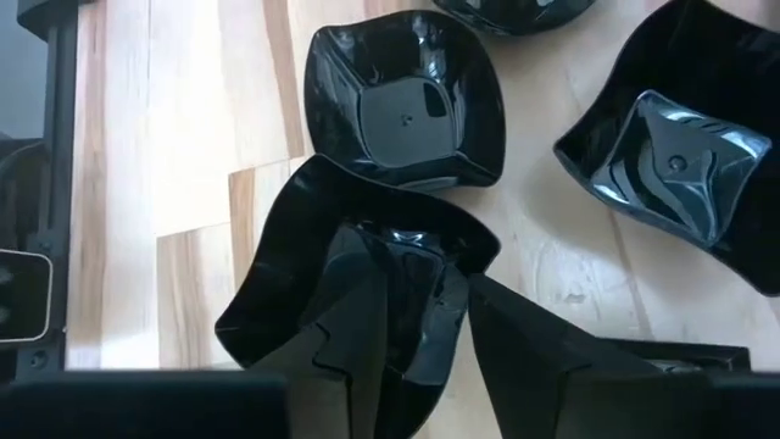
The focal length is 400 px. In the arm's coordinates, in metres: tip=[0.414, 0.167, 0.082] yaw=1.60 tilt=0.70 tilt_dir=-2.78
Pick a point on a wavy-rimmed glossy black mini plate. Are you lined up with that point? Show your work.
Wavy-rimmed glossy black mini plate: pixel (678, 93)
Spot straight below the gripper: (457, 309)
Offset right in the picture ≈ 0.095 m
Offset up in the picture ≈ 0.083 m
Picture right, in the arm's axes = (cos(yaw), sin(yaw)) = (cos(1.60), sin(1.60)) = (-0.029, 1.000)
Picture up, in the arm's axes = (-sin(yaw), cos(yaw)) = (-1.000, -0.029)
Move = offset right × picture right + offset up × picture up = 0.095 × (-0.029, 1.000) + 0.083 × (-1.000, -0.029) = (-0.086, 0.093) m
Goal = tip + move = (0.414, 0.167) + (-0.086, 0.093) = (0.328, 0.260) m
Distance to move = √((-0.086)² + 0.093²) = 0.127 m
Lined up (within 0.02 m)? 0.127 ≥ 0.02, so no
